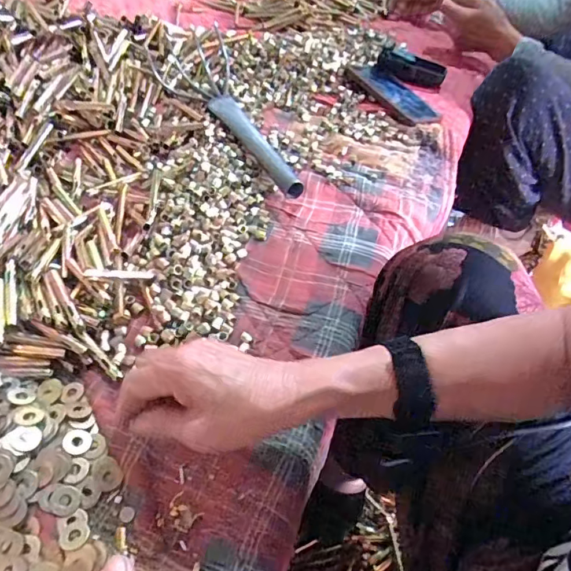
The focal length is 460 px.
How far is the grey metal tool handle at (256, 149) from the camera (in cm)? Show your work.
Opposite edges: (213, 97), (301, 194)
Real span: about 16.4 cm
Span in pixels = sqrt((301 - 213)^2 + (194 - 97)^2) = 131 px
Depth = focal length * real span / span in pixels = 460 * 16.4 / 131 = 57.6 cm
